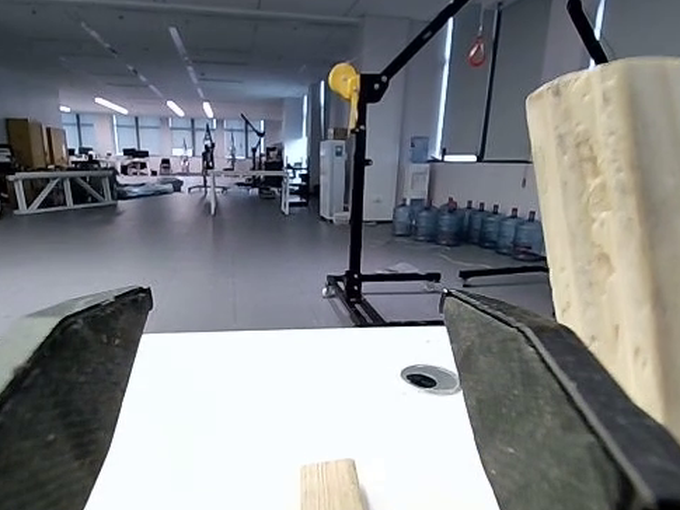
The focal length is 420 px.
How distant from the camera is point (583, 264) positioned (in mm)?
134

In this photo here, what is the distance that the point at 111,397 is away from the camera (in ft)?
0.245

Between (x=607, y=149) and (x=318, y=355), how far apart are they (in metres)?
0.383

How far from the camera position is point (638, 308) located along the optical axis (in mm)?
118

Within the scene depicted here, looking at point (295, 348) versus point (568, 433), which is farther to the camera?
point (295, 348)

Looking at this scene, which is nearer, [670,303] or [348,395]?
[670,303]

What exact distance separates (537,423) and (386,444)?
28.9 cm

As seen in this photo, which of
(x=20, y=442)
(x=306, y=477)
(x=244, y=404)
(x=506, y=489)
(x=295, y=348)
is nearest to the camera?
(x=20, y=442)

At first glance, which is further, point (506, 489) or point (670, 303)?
point (670, 303)

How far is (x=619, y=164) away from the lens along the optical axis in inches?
4.50

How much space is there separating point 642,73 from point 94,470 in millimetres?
146

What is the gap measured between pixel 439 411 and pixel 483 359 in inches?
12.65

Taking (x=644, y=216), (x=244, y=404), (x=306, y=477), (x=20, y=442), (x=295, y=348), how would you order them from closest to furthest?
(x=20, y=442) < (x=644, y=216) < (x=306, y=477) < (x=244, y=404) < (x=295, y=348)

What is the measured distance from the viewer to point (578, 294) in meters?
0.139

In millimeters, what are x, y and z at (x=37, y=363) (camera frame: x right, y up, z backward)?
(-42, -15, -56)

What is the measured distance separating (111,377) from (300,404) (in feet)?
1.033

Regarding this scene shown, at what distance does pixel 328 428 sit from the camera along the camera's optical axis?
342 millimetres

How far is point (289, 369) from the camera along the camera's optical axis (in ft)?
1.402

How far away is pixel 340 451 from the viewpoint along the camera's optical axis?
0.314 meters

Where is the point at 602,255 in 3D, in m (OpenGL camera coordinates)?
(0.073, 0.000, -0.126)

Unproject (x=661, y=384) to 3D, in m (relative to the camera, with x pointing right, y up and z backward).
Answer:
(0.083, -0.034, -0.116)

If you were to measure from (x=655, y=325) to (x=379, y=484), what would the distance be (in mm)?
225

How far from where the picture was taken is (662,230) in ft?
0.371
